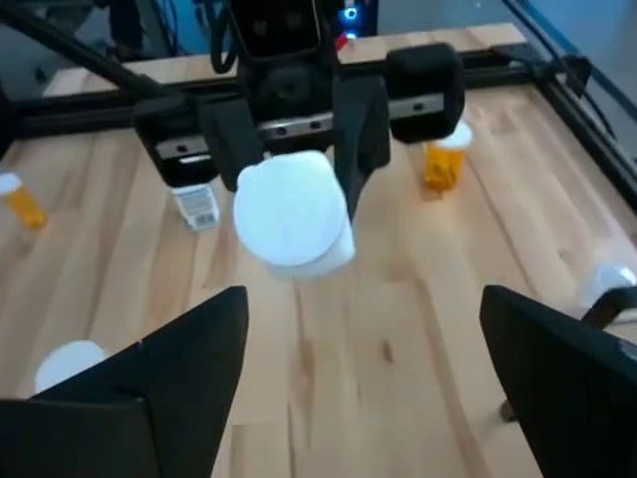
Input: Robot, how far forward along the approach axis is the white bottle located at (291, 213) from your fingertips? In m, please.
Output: 0.046 m ahead.
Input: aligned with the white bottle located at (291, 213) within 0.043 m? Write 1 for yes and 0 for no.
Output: 1
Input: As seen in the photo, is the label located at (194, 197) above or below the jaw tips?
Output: In the photo, the label located at (194, 197) is above the jaw tips.
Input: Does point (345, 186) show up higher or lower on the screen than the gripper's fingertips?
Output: In the 2D image, point (345, 186) appears higher than the gripper's fingertips.
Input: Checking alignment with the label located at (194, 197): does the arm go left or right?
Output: Easy: left.
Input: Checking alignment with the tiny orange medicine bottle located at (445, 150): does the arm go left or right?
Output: Right!
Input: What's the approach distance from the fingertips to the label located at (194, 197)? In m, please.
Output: Estimated 0.313 m.
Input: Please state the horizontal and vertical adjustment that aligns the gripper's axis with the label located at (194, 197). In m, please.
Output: The gripper should go 0.148 m to the left and 0.054 m down.
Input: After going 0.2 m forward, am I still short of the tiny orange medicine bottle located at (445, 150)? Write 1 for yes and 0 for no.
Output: 1
